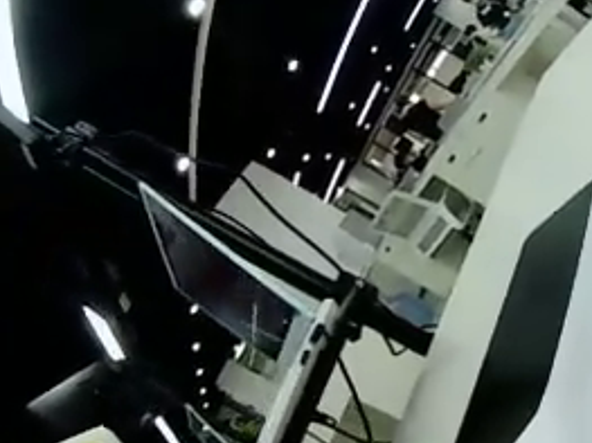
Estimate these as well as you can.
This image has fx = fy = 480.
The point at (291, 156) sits 5.94 m from the camera.
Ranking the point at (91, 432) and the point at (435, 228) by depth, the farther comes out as the point at (435, 228).
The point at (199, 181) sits 4.88 m from the camera.
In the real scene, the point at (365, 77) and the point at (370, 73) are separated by 0.08 m, point to point.
